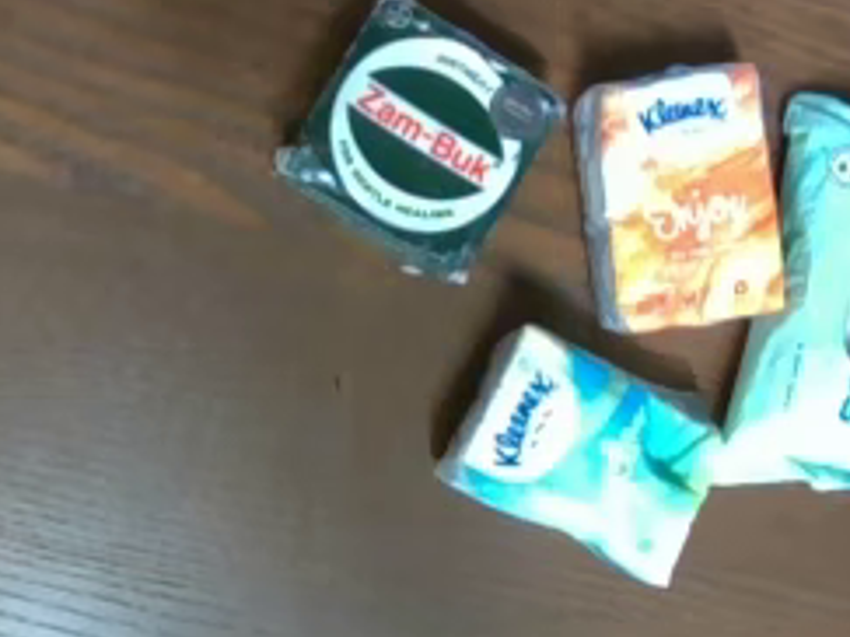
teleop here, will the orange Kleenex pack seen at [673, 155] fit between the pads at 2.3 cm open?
No.
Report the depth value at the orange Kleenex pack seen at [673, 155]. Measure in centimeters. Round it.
About 33 cm.
